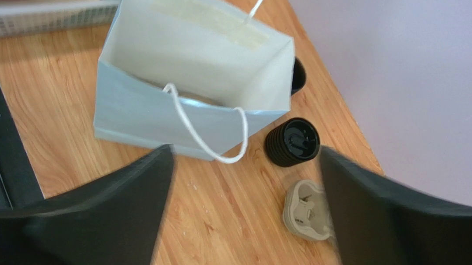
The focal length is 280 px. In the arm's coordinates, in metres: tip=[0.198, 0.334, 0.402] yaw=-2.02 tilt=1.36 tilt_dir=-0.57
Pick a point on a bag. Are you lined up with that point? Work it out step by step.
Bag: at (186, 43)
Spot straight below the gripper: (139, 218)
Error right in the picture: about 0.005 m
Error up in the picture: about 0.227 m
Picture right, in the arm's axes = (cos(yaw), sin(yaw)) = (cos(-2.02), sin(-2.02)) = (-0.434, -0.901)
Picture up, in the arm's axes = (-sin(yaw), cos(yaw)) = (0.901, -0.434)
Move = error right * picture right + error up * picture up = 0.005 * (-0.434, -0.901) + 0.227 * (0.901, -0.434) = (0.202, -0.103) m
New position = tip + move = (0.198, 0.334) + (0.202, -0.103) = (0.400, 0.231) m
Distance to move = sqrt(0.202^2 + (-0.103)^2) = 0.227 m
Lined up (within 0.02 m)? 0.227 >= 0.02, so no
